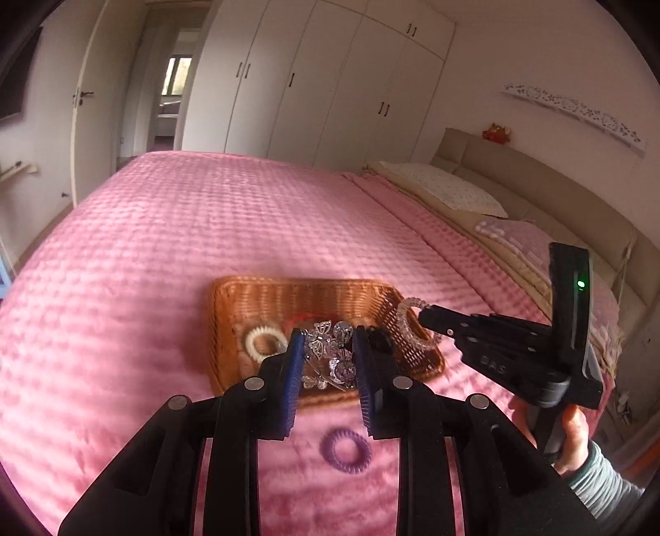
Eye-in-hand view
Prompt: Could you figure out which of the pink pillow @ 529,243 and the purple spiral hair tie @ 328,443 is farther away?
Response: pink pillow

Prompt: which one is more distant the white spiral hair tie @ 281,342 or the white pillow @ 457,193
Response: white pillow

